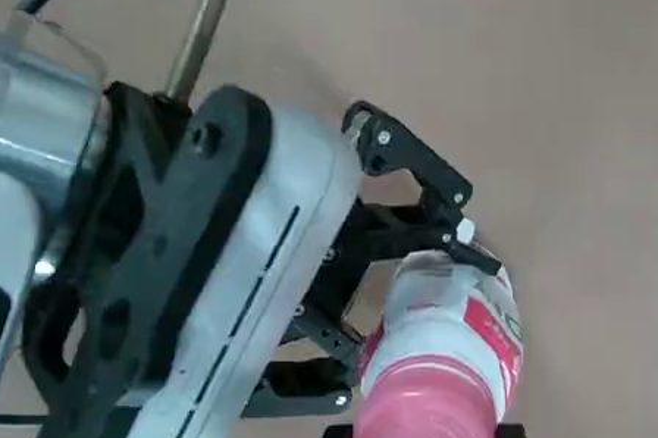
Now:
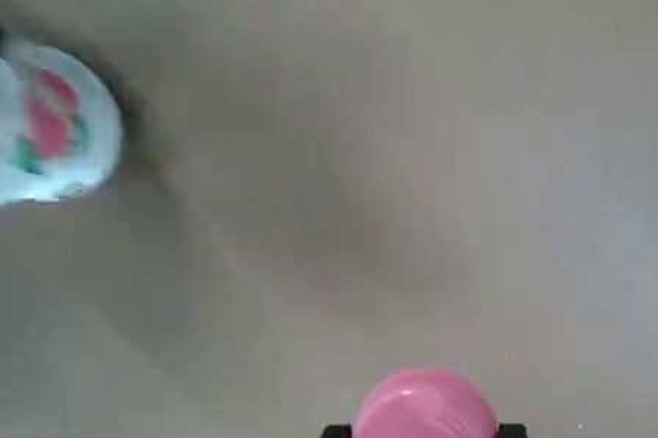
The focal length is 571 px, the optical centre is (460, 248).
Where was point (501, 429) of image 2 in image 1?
on the gripper
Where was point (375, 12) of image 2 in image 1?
out of view
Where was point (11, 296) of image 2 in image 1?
hidden
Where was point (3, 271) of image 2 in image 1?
hidden
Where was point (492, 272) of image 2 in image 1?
out of view
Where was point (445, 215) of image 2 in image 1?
out of view
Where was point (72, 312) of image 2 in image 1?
hidden
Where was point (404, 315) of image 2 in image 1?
out of view
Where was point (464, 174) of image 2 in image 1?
out of view
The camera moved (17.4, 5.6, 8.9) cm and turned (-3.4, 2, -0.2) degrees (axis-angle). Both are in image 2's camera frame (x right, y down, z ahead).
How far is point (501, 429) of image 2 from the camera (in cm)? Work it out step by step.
Match in image 1: it moves with the camera, so can't triangulate
Estimated depth ≈ 14.2 cm
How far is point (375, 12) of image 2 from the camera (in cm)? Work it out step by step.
Match in image 1: out of view, so can't triangulate
Estimated depth ≈ 25.1 cm
